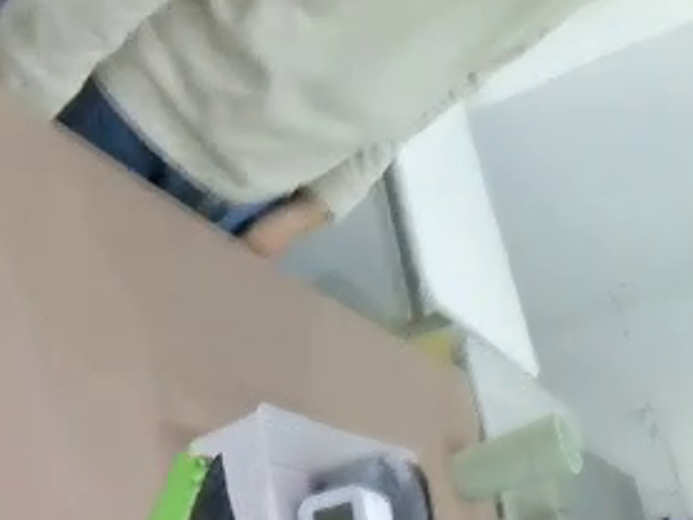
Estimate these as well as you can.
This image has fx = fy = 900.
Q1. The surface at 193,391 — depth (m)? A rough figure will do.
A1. approximately 0.73 metres

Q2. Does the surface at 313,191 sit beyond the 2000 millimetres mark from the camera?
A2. nope

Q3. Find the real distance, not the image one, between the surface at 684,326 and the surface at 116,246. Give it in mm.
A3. approximately 2772 millimetres

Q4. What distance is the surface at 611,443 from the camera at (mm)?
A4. approximately 3041 millimetres

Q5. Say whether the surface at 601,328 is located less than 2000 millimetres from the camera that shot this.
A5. nope

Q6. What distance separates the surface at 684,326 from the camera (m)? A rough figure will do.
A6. approximately 3.09 metres

